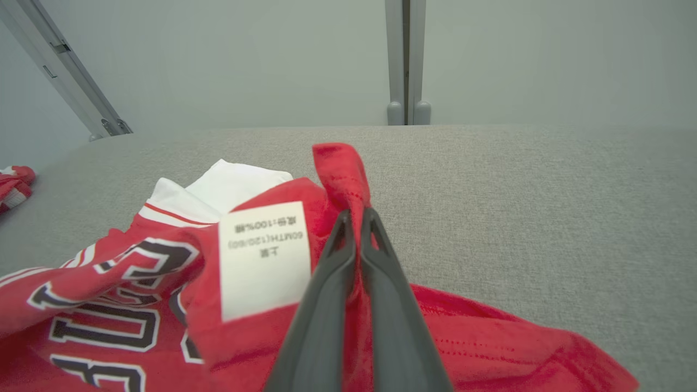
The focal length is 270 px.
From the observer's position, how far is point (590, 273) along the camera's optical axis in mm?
172

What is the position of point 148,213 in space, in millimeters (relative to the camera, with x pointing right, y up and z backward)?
(-189, -16, -251)

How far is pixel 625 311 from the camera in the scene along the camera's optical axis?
0.501 feet

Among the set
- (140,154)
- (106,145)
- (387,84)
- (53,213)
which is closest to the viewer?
(53,213)

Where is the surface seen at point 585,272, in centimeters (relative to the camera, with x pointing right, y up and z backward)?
(15.6, -5.1, -17.3)

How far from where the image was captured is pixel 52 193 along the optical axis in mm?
352

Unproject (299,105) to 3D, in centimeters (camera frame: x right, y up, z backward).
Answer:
(-13.9, 25.7, -76.4)

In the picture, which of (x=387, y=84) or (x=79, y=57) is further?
(x=79, y=57)

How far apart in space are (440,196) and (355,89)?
538mm

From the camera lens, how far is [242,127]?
85.7 cm

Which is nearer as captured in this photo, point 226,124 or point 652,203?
point 652,203

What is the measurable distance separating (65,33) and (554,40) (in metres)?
1.298

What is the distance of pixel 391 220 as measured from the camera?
0.741ft

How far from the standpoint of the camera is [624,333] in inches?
5.69

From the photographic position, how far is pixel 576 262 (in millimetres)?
179

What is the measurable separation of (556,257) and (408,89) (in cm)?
58.0

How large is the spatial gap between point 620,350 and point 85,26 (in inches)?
48.11

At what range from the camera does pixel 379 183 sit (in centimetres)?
26.3

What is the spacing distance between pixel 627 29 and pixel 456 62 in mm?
310

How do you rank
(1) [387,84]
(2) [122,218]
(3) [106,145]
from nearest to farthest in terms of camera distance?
(2) [122,218] < (3) [106,145] < (1) [387,84]

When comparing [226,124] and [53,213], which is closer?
[53,213]

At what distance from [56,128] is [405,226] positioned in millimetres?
1050

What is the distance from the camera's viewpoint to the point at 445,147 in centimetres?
30.3
